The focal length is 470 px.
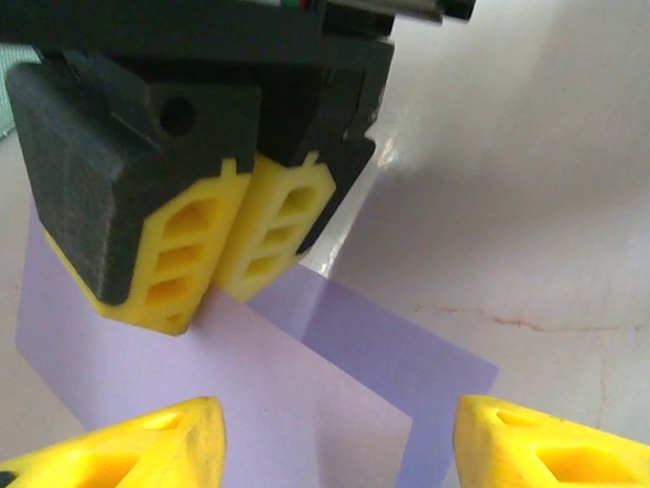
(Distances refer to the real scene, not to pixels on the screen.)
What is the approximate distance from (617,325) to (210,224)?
0.356 ft

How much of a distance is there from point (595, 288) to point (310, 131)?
0.308 feet

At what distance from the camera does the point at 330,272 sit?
16.7cm

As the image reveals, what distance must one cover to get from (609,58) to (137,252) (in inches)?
6.06

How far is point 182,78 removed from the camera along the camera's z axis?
6.8 cm

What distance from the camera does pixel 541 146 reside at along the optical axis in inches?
5.87

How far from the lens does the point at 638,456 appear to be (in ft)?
0.214

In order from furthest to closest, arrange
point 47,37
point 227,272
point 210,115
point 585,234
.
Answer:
point 585,234
point 227,272
point 210,115
point 47,37

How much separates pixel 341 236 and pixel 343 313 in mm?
28

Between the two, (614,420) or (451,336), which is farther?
(451,336)

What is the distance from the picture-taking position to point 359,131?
99 millimetres

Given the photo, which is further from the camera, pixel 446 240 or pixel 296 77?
pixel 446 240

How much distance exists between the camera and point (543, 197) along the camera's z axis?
0.144m

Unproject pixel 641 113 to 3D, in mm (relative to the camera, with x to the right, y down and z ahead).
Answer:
(95, -39, 139)

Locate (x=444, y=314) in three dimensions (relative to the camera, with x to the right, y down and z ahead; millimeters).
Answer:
(37, 22, 145)

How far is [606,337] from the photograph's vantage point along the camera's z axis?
124mm

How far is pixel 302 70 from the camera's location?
8.3cm

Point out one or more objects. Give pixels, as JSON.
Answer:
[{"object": "paper", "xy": [246, 378]}]
